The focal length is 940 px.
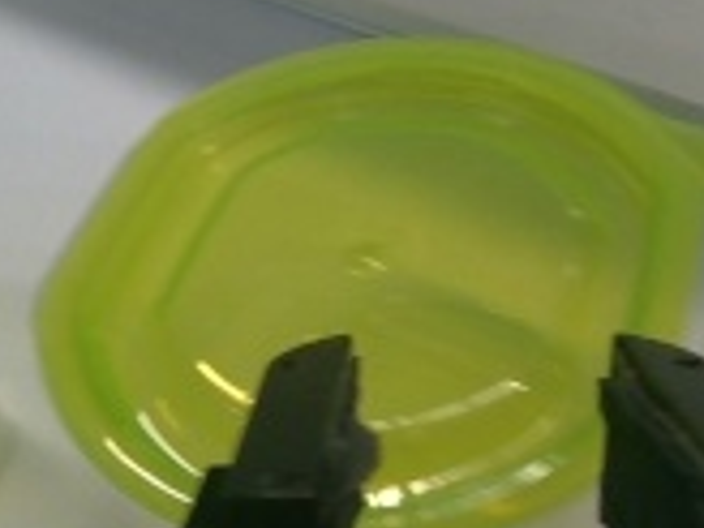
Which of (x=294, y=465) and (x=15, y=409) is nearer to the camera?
(x=294, y=465)

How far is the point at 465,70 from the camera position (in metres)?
0.173

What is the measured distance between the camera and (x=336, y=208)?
0.167 metres

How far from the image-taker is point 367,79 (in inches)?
7.02

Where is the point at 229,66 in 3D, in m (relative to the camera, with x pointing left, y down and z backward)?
(0.037, -0.060, -0.295)

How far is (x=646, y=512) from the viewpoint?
86mm

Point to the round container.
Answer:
[397, 251]

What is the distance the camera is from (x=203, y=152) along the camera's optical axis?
0.578 feet

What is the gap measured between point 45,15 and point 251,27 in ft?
0.259

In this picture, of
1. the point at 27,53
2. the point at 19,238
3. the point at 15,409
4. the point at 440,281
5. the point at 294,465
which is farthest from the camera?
the point at 27,53

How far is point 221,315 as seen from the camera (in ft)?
0.513

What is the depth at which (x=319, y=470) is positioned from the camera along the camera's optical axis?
0.253ft

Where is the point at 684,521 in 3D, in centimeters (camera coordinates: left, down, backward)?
(-2.9, 2.2, -7.7)

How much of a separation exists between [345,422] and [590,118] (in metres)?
0.100

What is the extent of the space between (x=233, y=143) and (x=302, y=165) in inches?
0.55

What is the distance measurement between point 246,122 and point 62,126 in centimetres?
13.5

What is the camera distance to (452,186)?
16.4cm

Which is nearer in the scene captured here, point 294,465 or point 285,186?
point 294,465
